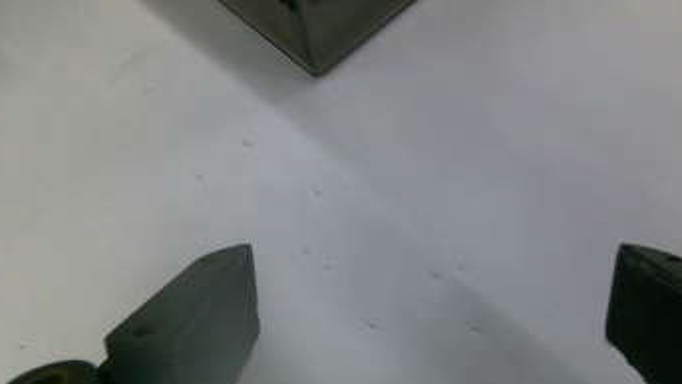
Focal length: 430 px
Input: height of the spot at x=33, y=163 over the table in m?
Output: 0.000
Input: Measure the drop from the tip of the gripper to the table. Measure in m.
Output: 0.038
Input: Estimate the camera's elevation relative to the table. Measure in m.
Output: 0.147
